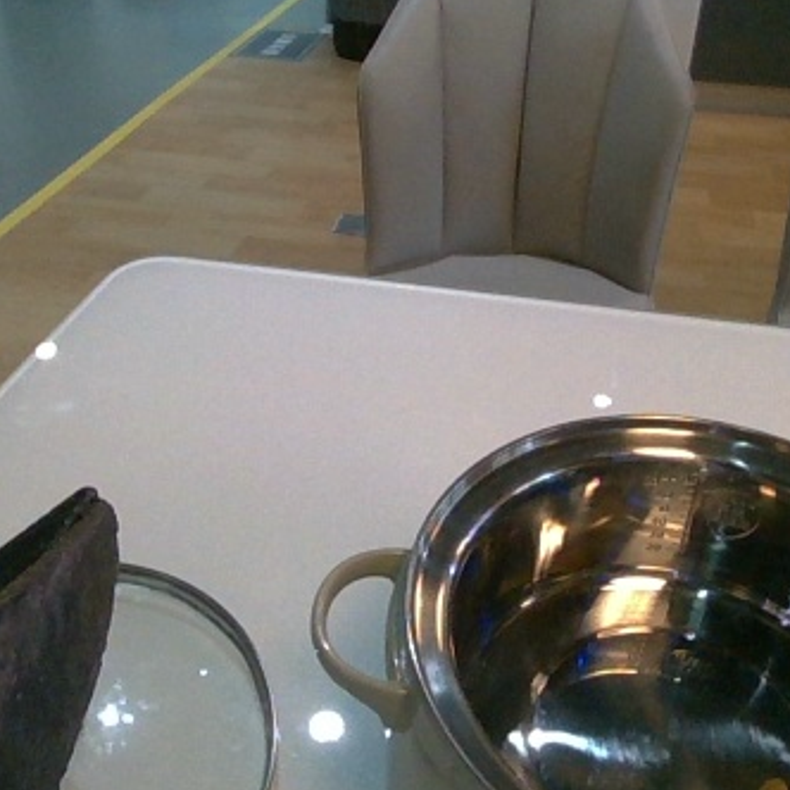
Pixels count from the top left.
**Question:** Check whether the lid at 170,772 lies right of the TCP. Yes or no?
**Answer:** No.

**Question:** Forward gap along the approach axis between gripper tips and the lid at 170,772? Roughly is fine. Reply in plain English.
**Answer:** I'd say 21 cm.

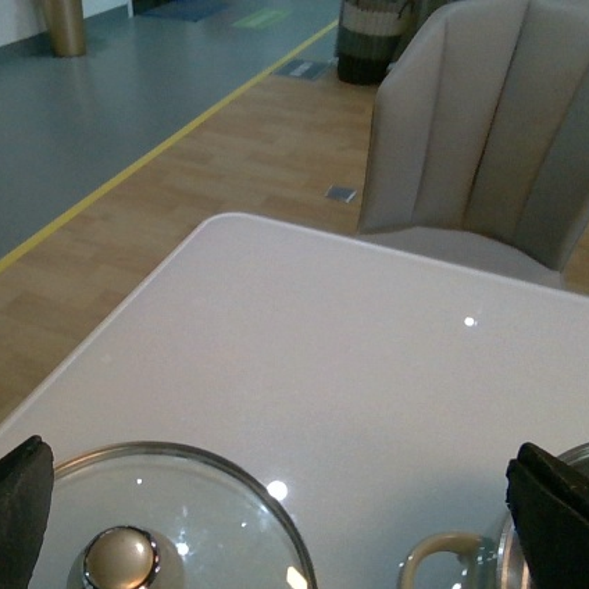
**Question:** Check whether the lid at 174,563 lies right of the TCP. Yes or no?
**Answer:** No.

**Question:** Forward gap along the approach axis between gripper tips and the lid at 174,563? Roughly is fine. Reply in plain English.
**Answer:** I'd say 14 cm.

